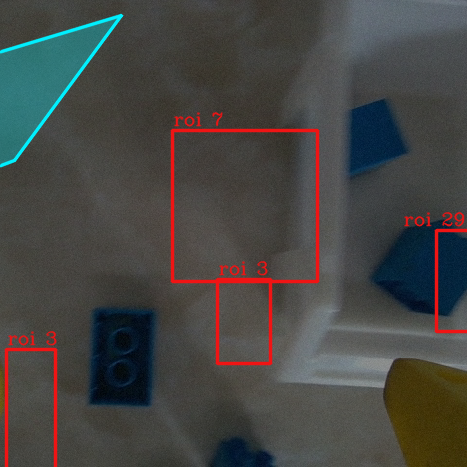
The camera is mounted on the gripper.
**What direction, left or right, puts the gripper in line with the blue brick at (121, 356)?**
left

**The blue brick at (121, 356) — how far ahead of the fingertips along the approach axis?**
roughly 0.081 metres

